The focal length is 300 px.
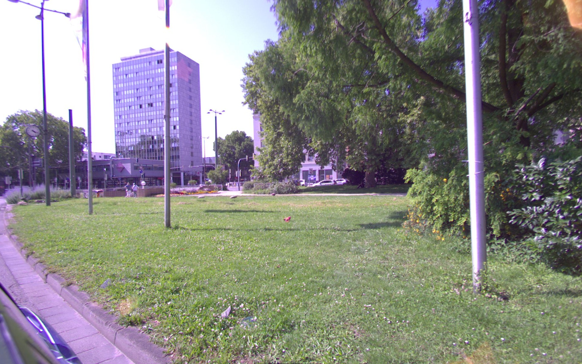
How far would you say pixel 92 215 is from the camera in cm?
1267

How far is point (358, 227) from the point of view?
7.63 metres

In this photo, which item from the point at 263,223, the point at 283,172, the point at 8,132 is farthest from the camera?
the point at 8,132

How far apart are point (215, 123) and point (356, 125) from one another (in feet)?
135

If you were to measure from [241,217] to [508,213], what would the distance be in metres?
7.95

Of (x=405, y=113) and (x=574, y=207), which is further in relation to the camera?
(x=405, y=113)

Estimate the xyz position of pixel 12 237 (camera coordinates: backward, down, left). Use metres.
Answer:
(-8.43, 1.54, 7.65)

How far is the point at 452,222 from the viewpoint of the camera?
5.72 meters

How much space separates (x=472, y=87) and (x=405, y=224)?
15.5 ft

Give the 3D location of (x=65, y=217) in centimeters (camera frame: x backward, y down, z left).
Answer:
(-1268, 149, 926)

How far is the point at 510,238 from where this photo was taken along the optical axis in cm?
491

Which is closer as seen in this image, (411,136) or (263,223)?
(263,223)

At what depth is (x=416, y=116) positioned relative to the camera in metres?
22.2

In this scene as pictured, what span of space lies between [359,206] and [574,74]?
9.24 m

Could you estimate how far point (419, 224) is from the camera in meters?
6.67

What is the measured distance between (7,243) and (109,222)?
2609mm

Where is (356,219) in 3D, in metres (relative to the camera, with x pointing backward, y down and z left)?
(-9.05, 1.12, -2.11)

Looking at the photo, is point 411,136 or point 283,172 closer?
point 411,136

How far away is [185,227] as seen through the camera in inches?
338

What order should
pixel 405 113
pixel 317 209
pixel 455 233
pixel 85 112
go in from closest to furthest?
pixel 455 233, pixel 317 209, pixel 85 112, pixel 405 113

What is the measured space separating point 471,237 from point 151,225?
8421 millimetres

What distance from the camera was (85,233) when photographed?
8.13 meters

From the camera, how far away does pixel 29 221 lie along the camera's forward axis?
1182 centimetres
